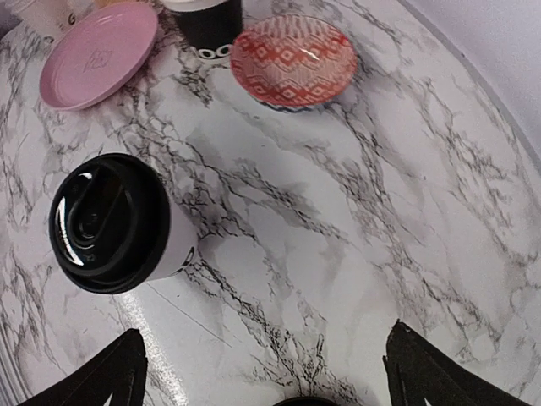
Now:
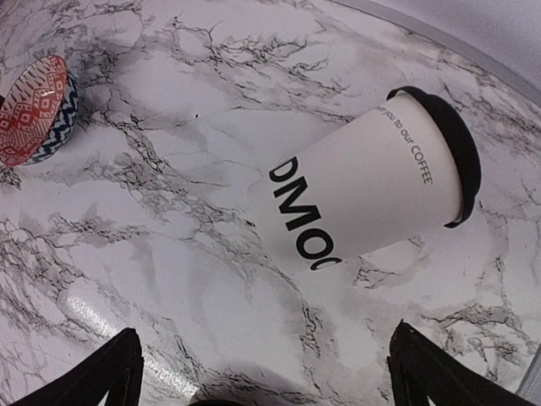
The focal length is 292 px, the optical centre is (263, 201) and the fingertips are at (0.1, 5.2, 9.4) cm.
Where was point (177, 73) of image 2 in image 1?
[421, 130]
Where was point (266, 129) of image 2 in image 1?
[462, 223]
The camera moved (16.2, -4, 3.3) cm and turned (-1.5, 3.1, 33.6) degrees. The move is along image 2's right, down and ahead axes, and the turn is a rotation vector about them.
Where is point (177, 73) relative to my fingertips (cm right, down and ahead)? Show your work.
Match in image 1: (421, 130)
Lens distortion: too large to triangulate
Depth ≈ 24.6 cm
Right of the camera ≈ -7.9 cm
Down from the camera ≈ -11.9 cm
Offset = (right, down, depth) − fingertips = (-7.9, -11.9, 24.6) − (0.1, 5.2, 9.4) = (-8.0, -17.1, 15.2) cm
Is that point where the fingertips would close? no
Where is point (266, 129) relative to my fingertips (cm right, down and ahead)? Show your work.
Match in image 1: (462, 223)
Lens distortion: too large to triangulate
Depth ≈ 22.3 cm
Right of the camera = (x − centre x) × depth / focal length = (266 − 263) × 22.3 / 292 = 0.2 cm
Down from the camera = (y − centre y) × depth / focal length = (129 − 201) × 22.3 / 292 = -5.5 cm
Offset = (right, down, depth) − fingertips = (0.2, -5.5, 22.3) − (0.1, 5.2, 9.4) = (0.1, -10.7, 12.9) cm
Is that point where the fingertips would close? no
